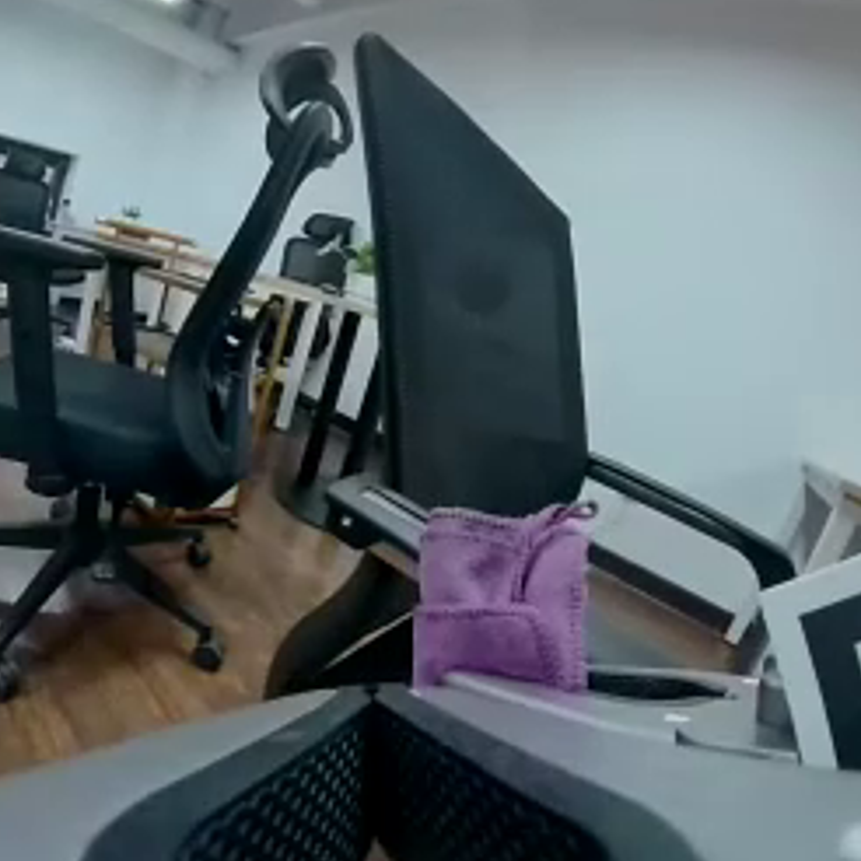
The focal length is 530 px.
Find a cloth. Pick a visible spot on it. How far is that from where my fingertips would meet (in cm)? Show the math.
Where the fingertips would meet: pixel (393, 680), depth ≈ 11.0 cm
Cloth: pixel (502, 586), depth ≈ 19.2 cm
Ahead = object depth − fingertip depth = 19.2 − 11.0 = 8.2 cm
Right of the fingertips ≈ 4.7 cm
Down from the fingertips ≈ 0.3 cm
Total distance = √(ahead² + right² + down²) = √(8.2² + 4.7² + 0.3²) = 9.5 cm
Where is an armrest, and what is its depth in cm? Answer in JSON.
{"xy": [771, 565], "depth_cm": 56.0}
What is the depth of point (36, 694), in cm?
77.6
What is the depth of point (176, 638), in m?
1.042
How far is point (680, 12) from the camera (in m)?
1.755
